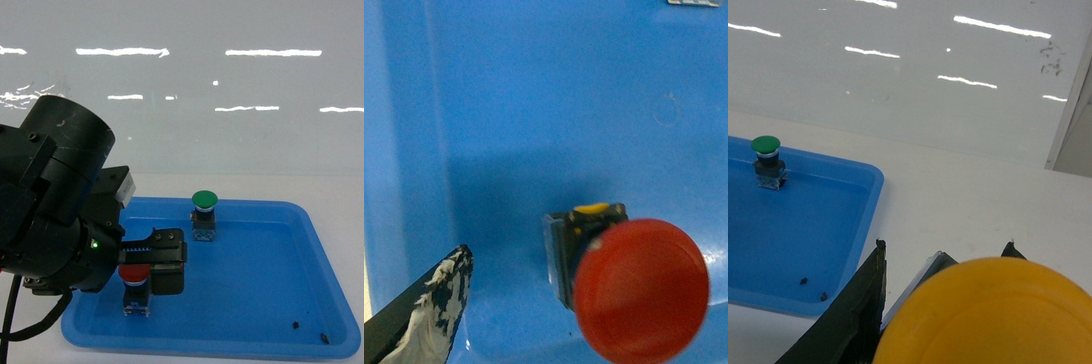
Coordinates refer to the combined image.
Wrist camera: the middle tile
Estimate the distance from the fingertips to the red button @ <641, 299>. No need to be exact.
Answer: approximately 1 in
